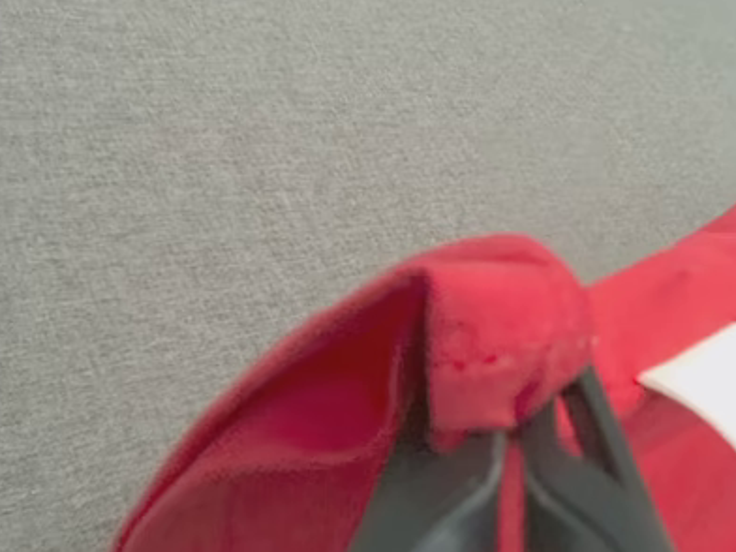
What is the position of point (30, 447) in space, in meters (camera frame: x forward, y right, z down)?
(0.206, -0.072, 0.037)

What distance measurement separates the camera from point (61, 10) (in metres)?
0.28

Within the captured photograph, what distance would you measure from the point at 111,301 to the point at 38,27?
9.1cm

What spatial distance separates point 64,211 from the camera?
0.794 ft

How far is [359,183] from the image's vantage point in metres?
0.30

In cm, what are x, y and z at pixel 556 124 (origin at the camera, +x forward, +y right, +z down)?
(37.3, 7.8, -6.2)

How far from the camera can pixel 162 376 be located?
0.752ft

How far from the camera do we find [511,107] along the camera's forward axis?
1.201 ft

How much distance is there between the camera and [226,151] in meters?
0.28

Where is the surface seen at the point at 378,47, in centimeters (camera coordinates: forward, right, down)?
(34.5, 0.5, -8.5)

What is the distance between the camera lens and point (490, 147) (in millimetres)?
343

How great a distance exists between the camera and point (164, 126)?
0.27m

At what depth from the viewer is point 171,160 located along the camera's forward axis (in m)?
0.27
